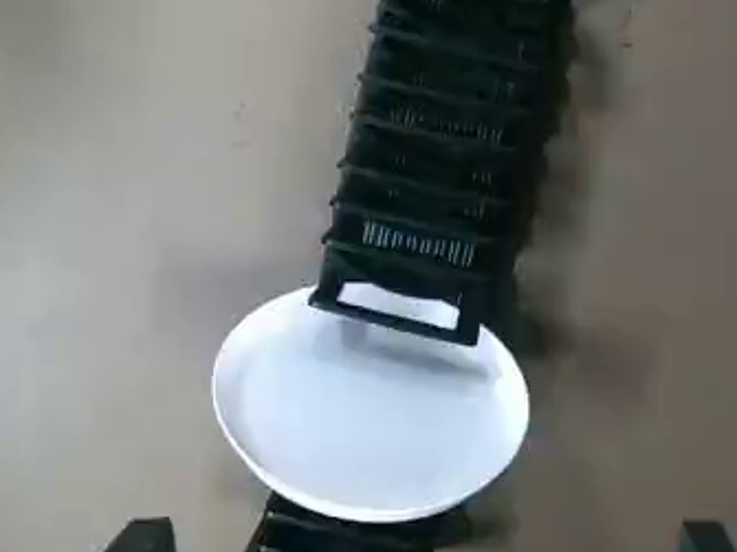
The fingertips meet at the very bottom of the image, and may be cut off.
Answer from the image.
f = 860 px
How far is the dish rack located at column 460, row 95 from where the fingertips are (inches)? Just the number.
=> 16.1
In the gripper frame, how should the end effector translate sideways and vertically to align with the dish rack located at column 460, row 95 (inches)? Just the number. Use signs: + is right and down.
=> [-0.2, -3.7]
